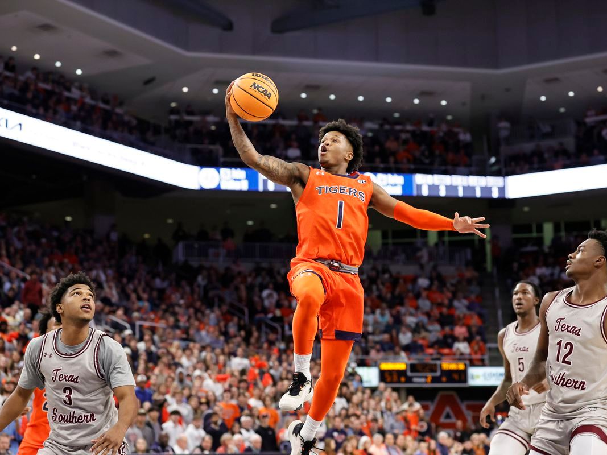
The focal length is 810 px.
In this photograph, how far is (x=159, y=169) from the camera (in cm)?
2562

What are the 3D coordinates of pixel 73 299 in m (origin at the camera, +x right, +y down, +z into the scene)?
(-1.80, 0.56, 6.38)

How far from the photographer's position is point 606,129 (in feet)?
95.8

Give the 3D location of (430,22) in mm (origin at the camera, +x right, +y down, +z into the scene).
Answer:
(4544, -7346, 29084)

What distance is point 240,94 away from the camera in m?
6.60

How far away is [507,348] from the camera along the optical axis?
8.64 metres

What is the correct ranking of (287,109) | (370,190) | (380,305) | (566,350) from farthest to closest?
(287,109) > (380,305) > (370,190) > (566,350)

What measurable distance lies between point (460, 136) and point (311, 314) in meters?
26.0

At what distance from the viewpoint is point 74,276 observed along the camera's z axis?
6665 millimetres

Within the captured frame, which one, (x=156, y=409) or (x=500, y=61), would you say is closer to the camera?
(x=156, y=409)

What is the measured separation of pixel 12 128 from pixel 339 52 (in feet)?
39.1

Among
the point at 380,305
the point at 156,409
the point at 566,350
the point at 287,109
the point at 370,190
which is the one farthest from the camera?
the point at 287,109

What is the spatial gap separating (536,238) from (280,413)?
2096cm

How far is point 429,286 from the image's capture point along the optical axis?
94.9 feet

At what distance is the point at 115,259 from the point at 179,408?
39.1 feet

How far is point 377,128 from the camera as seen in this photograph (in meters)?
30.5

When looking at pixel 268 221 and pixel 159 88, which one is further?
pixel 268 221

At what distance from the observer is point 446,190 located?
2853 centimetres

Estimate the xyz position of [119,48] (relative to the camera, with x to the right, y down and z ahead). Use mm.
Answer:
(-5924, -5770, 26235)

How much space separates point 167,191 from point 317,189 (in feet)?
70.4

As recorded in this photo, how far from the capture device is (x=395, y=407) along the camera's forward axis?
18880 millimetres

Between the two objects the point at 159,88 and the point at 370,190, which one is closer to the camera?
the point at 370,190

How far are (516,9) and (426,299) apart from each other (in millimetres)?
11017
